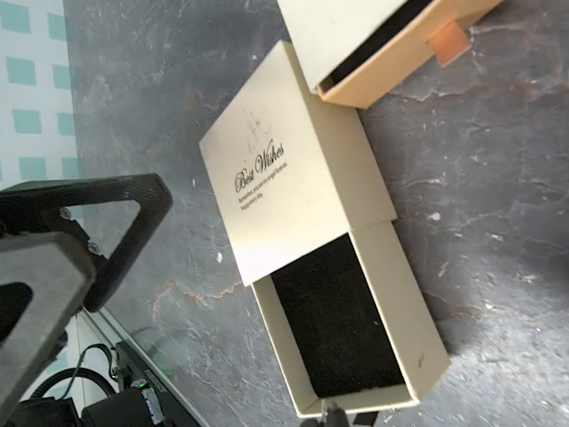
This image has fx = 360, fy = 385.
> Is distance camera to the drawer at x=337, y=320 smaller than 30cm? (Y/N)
Y
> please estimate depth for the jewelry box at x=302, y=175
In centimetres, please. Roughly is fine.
Its depth is about 15cm.
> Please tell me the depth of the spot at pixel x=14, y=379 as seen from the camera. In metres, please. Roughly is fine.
I'd say 0.12m.
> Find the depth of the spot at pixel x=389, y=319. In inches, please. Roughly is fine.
About 5in.
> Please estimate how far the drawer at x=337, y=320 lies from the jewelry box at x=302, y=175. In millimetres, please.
It's about 69mm.
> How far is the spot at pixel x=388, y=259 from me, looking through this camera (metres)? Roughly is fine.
0.14m from the camera.
